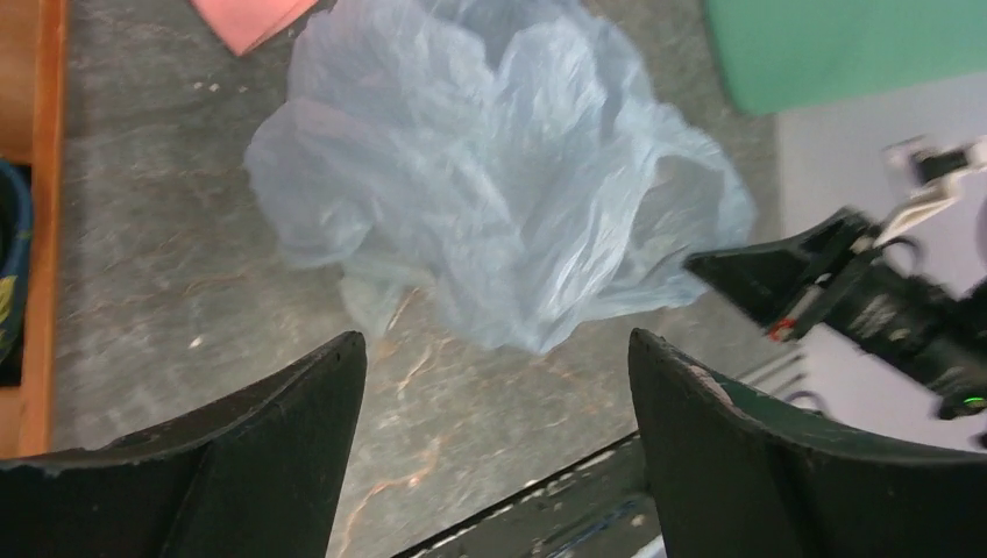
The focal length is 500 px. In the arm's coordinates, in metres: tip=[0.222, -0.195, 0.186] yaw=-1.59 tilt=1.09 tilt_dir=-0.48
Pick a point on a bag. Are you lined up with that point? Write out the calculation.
Bag: pixel (474, 165)
Where the gripper would land if lowered vertically: (294, 324)
Offset right in the image: about 0.033 m
Offset up in the image: about 0.070 m
Image right, in the arm's axes = (cos(yaw), sin(yaw)) = (cos(-1.59), sin(-1.59)) = (-0.019, -1.000)
Image up, in the arm's axes = (-sin(yaw), cos(yaw)) = (1.000, -0.019)
Move = offset right * image right + offset up * image up = 0.033 * (-0.019, -1.000) + 0.070 * (1.000, -0.019) = (0.069, -0.034) m
New position = tip + move = (0.222, -0.195) + (0.069, -0.034) = (0.291, -0.229) m
Distance to move = sqrt(0.069^2 + (-0.034)^2) = 0.077 m
Lined up (within 0.02 m)? 0.077 >= 0.02, so no
